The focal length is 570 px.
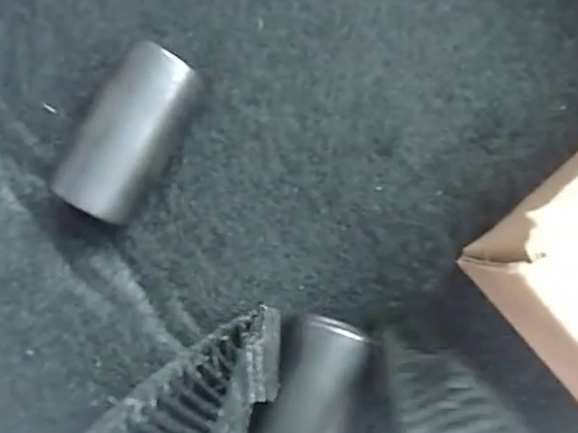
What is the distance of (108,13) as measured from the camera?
0.125 m

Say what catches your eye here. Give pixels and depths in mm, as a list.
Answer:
- dark sleeve (307, 413): 110 mm

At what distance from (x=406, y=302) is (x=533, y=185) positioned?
0.121 ft

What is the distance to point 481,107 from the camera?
12.2 centimetres

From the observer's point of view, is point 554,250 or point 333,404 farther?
point 333,404

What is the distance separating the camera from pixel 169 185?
123mm

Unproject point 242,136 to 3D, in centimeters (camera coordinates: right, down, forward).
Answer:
(-1.0, -1.7, 12.3)

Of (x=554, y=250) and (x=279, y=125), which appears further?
(x=279, y=125)

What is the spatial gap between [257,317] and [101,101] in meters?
0.053

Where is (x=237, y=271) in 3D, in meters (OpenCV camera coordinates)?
(-0.011, 0.012, 0.121)

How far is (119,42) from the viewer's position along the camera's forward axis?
4.91 inches

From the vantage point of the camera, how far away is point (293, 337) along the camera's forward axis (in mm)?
114

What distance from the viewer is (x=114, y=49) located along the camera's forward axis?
125 mm

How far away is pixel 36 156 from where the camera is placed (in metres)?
0.124

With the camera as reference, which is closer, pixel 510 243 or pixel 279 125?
pixel 510 243

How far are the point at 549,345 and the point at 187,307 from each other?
0.236 ft

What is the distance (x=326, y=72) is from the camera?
0.123 m
